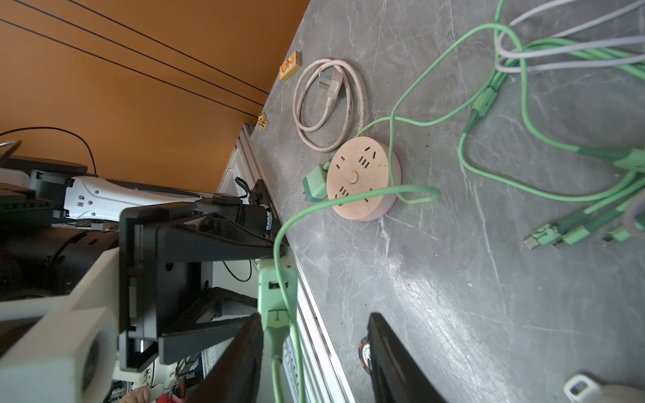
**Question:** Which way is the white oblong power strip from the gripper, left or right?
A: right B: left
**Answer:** A

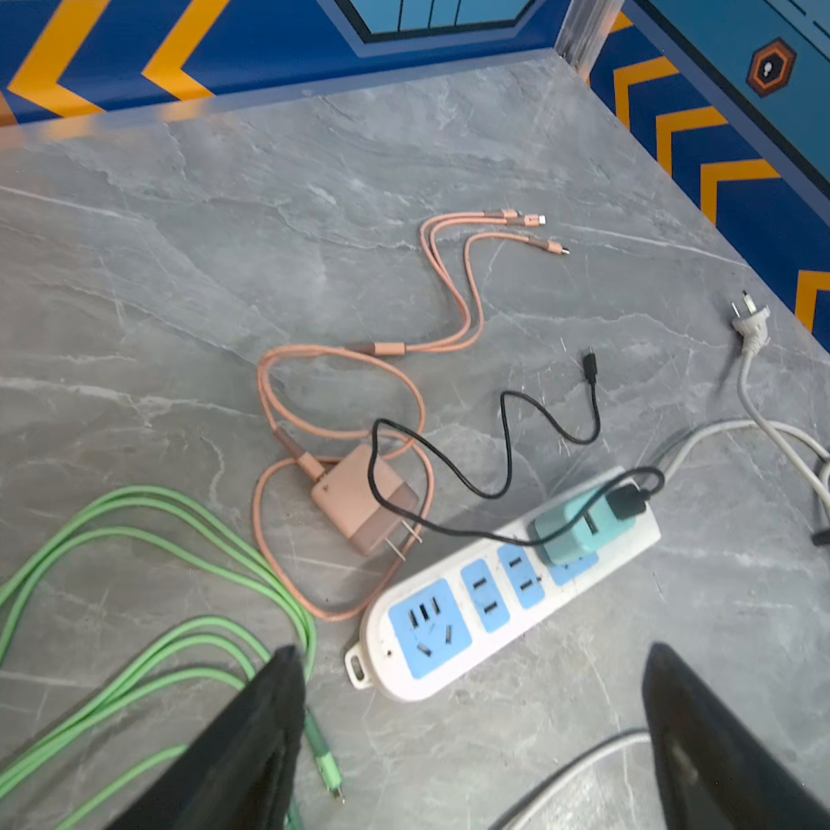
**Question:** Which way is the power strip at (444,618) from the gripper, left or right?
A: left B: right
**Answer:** A

